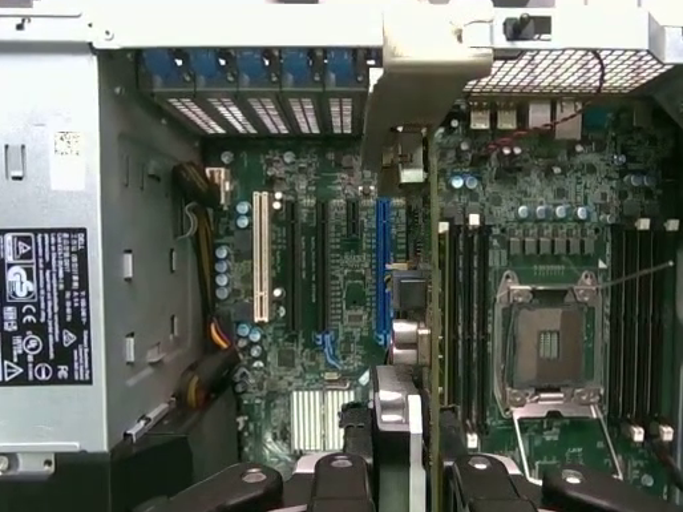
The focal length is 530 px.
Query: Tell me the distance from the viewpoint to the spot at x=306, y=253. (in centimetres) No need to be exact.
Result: 36 centimetres.
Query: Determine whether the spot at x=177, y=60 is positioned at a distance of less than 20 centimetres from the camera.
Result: No.
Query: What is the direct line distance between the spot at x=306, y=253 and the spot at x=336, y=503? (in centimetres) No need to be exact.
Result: 27 centimetres.
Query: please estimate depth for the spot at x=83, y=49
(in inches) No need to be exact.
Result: 8 inches.
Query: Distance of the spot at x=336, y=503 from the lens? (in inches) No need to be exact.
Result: 4 inches.
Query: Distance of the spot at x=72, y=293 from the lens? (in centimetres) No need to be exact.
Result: 22 centimetres.
